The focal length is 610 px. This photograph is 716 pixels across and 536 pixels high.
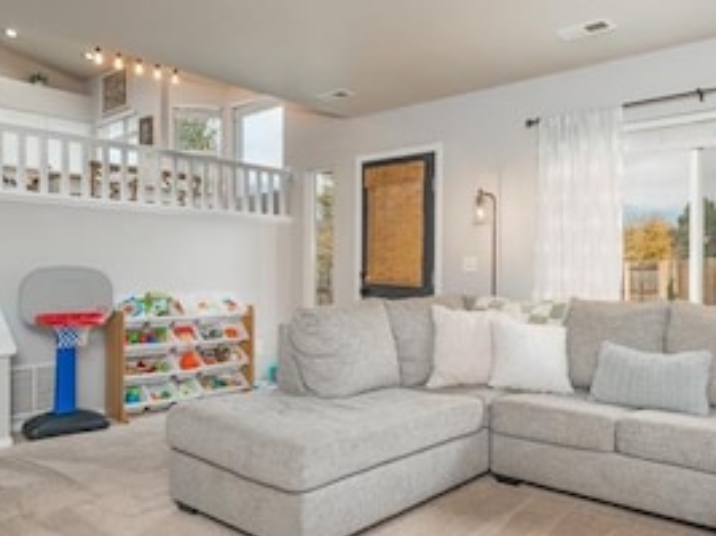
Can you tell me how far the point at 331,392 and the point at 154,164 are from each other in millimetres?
3620

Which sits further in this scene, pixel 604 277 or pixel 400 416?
pixel 604 277

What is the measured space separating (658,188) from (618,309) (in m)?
1.08

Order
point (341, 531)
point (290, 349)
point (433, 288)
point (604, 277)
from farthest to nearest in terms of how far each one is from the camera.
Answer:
point (433, 288) → point (604, 277) → point (290, 349) → point (341, 531)

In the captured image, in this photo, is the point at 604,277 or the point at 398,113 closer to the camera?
the point at 604,277

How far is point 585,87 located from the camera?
4227 mm

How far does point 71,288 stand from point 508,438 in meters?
3.60

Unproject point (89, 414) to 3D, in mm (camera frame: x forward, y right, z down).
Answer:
(4782, -1884, 1076)

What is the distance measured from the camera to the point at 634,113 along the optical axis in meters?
3.96

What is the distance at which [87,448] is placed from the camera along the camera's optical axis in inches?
164

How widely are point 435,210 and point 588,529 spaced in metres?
3.13

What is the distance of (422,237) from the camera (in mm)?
5305

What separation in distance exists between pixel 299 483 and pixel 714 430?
1729mm

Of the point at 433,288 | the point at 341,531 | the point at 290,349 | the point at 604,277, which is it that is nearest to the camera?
the point at 341,531

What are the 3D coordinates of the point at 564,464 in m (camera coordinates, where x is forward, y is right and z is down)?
(2.85, 1.03, 0.96)

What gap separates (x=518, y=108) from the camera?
183 inches

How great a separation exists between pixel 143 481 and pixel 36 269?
7.63 feet

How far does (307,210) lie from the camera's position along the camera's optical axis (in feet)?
21.4

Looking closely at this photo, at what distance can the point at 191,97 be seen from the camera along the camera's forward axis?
8424 millimetres

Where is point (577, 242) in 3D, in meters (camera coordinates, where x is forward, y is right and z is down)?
(4.13, 1.57, -0.18)

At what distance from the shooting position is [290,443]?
94.5 inches

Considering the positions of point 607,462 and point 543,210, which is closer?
point 607,462

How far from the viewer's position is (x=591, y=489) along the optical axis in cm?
275
